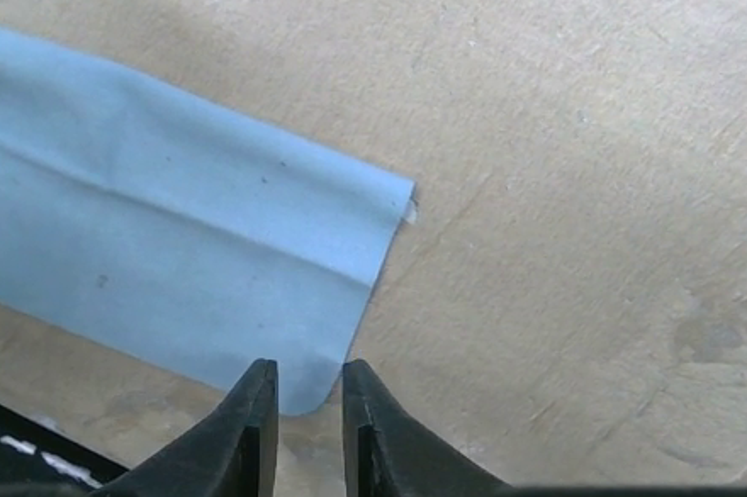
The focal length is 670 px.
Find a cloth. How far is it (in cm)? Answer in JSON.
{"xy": [119, 228], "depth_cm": 16.6}
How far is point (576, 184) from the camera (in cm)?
15.7
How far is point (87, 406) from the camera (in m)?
0.179
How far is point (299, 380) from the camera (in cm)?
17.3
